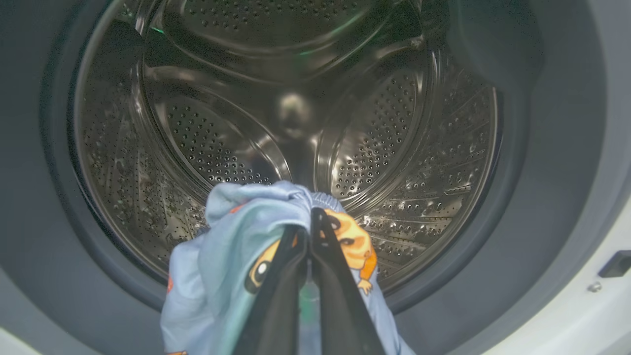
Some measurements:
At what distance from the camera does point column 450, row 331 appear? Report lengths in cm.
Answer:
17.0cm
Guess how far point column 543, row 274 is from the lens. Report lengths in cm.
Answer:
12.8cm
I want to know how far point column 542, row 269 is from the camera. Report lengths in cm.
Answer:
13.0cm
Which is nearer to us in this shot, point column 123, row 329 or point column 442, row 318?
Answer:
Point column 123, row 329
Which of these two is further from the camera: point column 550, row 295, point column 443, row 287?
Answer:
Point column 443, row 287
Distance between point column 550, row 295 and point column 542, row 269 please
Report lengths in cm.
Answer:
1.4cm
